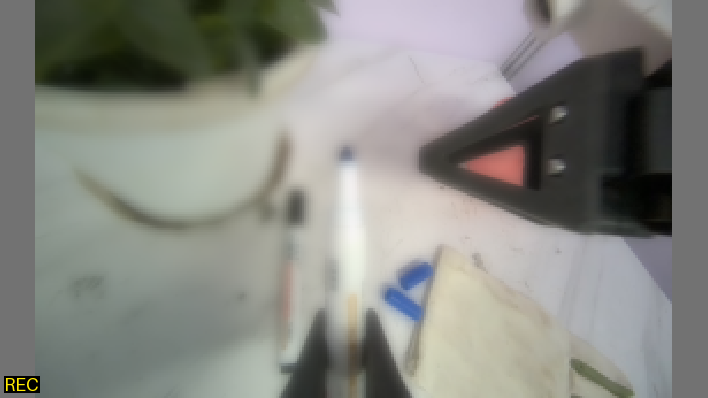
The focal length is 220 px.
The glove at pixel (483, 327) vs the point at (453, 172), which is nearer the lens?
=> the point at (453, 172)
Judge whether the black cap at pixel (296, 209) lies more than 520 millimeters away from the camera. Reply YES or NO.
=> NO
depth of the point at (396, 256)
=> 237 millimeters
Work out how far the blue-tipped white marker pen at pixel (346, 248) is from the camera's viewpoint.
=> 67 millimeters
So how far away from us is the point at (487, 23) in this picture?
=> 448 millimeters
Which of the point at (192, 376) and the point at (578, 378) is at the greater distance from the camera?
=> the point at (578, 378)
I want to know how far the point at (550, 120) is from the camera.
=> 101 millimeters
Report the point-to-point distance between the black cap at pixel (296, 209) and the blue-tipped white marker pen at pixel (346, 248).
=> 153 millimeters
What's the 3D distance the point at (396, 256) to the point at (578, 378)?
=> 220 millimeters
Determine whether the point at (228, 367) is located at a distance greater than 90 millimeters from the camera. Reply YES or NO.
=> YES
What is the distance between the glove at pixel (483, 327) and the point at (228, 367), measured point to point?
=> 233 millimeters
